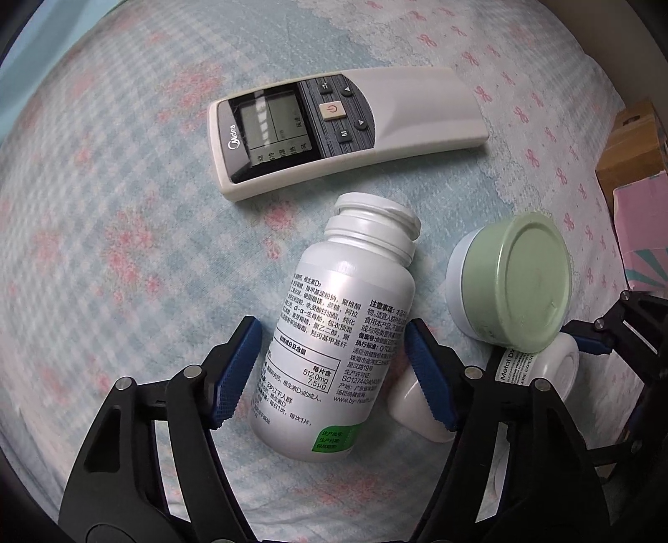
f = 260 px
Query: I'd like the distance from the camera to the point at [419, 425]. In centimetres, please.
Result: Close to 10.8 centimetres.
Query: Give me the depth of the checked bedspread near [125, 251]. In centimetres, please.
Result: I'd estimate 11.0 centimetres.
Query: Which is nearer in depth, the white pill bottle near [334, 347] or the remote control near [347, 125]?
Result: The white pill bottle is nearer.
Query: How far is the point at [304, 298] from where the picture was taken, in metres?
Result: Maybe 0.087 metres.
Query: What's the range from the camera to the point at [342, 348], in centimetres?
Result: It's roughly 7.9 centimetres from the lens.
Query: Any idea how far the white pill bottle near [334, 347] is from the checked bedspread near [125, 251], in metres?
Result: ~0.126 metres
